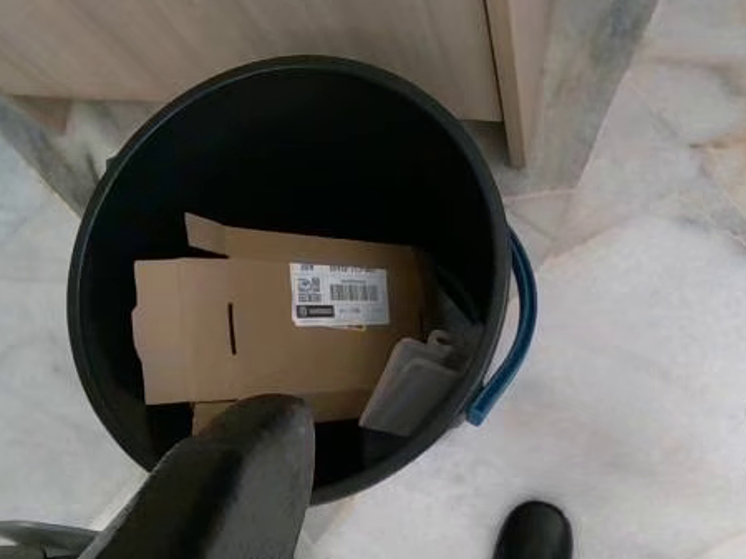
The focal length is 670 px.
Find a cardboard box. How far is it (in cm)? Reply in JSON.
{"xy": [217, 337], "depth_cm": 50.5}
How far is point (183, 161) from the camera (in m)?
0.476
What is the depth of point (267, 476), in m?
0.080
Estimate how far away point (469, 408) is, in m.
0.437
